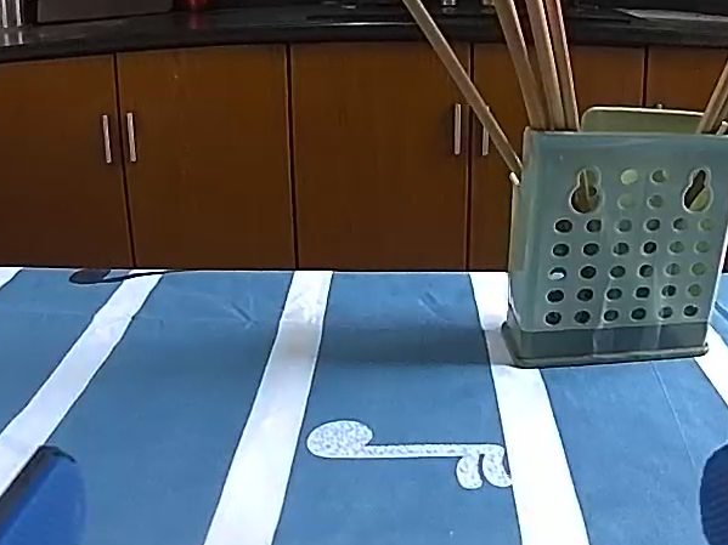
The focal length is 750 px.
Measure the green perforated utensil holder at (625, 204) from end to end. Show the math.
True size ≈ 15.3 cm
Opposite edges: (616, 360), (634, 109)
Size in the image = √((634 − 616)² + (360 − 109)²) = 252 px
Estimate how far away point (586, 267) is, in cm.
41.5
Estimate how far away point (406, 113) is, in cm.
152.5
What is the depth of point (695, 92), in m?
1.506
